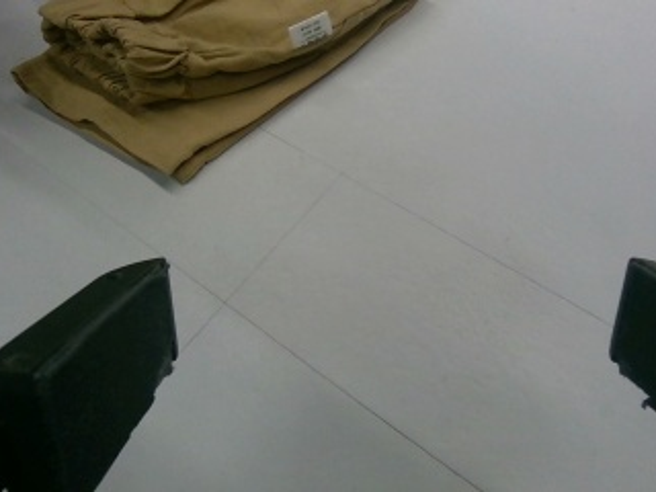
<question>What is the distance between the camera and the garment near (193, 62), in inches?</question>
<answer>9.7 in</answer>
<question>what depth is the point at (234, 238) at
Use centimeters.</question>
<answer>22.8 cm</answer>
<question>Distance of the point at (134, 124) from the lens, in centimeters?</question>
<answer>25.7 cm</answer>
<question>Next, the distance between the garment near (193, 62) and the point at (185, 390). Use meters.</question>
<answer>0.172 m</answer>
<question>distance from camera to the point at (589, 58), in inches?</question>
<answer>11.1 in</answer>
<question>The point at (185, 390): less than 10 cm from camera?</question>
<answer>no</answer>
